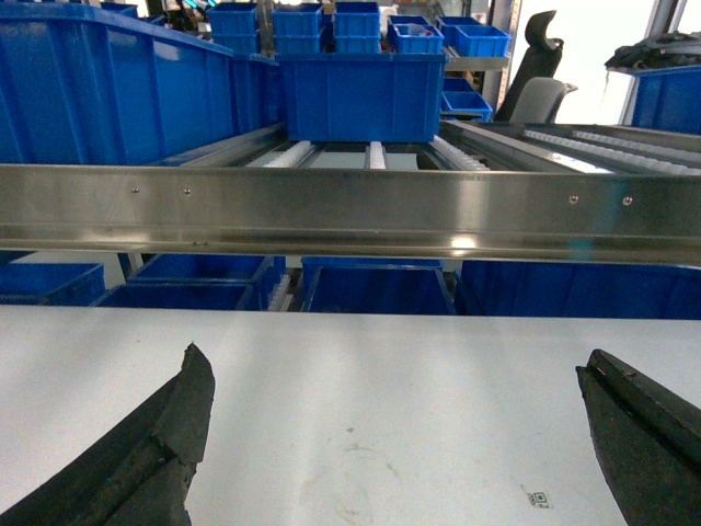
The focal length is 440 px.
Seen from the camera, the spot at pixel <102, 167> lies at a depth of 464 millimetres.
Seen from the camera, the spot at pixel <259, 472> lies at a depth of 360 millimetres.
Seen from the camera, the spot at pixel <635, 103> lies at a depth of 1280 millimetres.
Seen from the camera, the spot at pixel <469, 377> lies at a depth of 465 millimetres.
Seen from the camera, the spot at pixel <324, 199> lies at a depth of 487 millimetres.
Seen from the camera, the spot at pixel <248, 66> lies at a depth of 909 millimetres.
